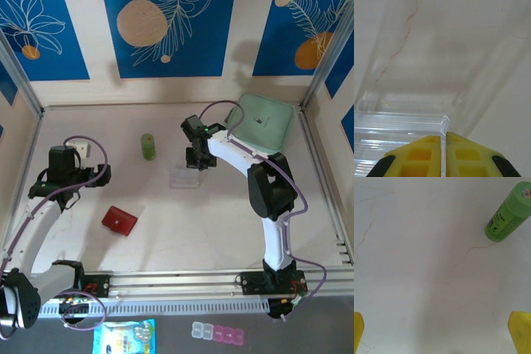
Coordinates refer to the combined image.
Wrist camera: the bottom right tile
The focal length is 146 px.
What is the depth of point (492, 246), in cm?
30.3
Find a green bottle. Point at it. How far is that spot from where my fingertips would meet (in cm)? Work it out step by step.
Where the fingertips would meet: pixel (435, 319), depth: about 9.4 cm
Green bottle: pixel (514, 210), depth: about 22.5 cm
Forward = object depth - fingertip depth = 22.5 - 9.4 = 13.1 cm
Right of the fingertips: about 12.6 cm
Down from the fingertips: about -12.1 cm
Distance = sqrt(forward^2 + right^2 + down^2) = sqrt(13.1^2 + 12.6^2 + (-12.1)^2) = 21.8 cm
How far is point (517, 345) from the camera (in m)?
0.09
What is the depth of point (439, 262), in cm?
28.2
